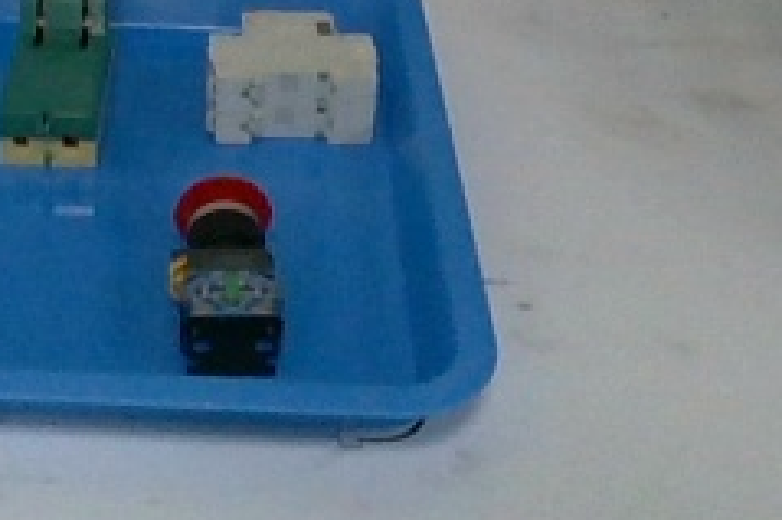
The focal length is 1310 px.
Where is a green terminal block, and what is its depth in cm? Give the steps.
Pixel: (47, 125)
Opposite edges: (15, 53), (106, 64)
Size in the image = sqrt((106 - 15)^2 + (64 - 53)^2) = 92 px
True size: about 4.3 cm
Depth = focal length * true size / size in the image = 1310 * 4.3 / 92 = 61.2 cm
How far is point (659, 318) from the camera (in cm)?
51.1
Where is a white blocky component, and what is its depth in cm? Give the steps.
Pixel: (289, 76)
Opposite edges: (207, 76), (374, 76)
Size in the image = 374 - 207 = 167 px
True size: about 7.5 cm
Depth = focal length * true size / size in the image = 1310 * 7.5 / 167 = 58.8 cm
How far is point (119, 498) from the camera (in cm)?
42.4
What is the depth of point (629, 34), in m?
0.713
